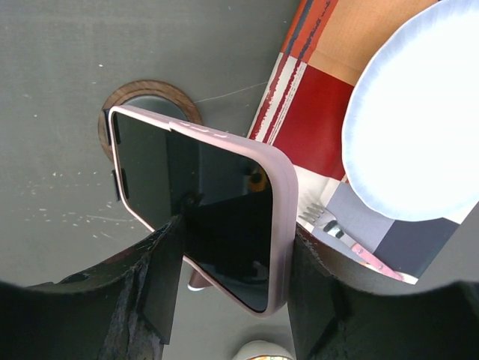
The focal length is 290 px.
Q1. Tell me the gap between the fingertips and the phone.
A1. The gap is 3.9 cm.

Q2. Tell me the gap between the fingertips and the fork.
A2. The gap is 20.9 cm.

